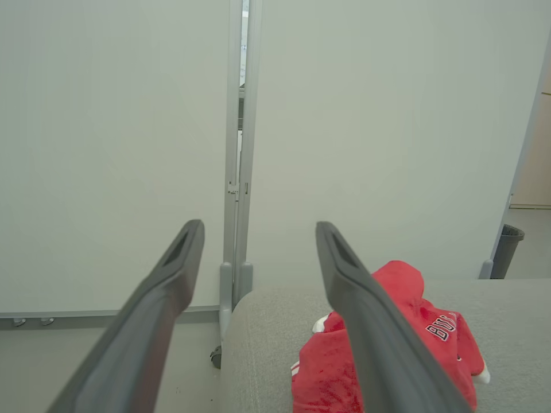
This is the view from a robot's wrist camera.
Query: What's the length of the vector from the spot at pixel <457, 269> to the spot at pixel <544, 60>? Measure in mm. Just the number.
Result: 762
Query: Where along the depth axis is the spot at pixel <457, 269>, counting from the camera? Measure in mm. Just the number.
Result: 1091
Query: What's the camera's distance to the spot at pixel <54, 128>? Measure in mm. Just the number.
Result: 674
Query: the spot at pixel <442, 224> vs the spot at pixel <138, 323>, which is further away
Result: spot at pixel <442, 224>
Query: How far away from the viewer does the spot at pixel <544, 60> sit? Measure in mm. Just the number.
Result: 953
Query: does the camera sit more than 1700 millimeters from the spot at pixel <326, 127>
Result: No
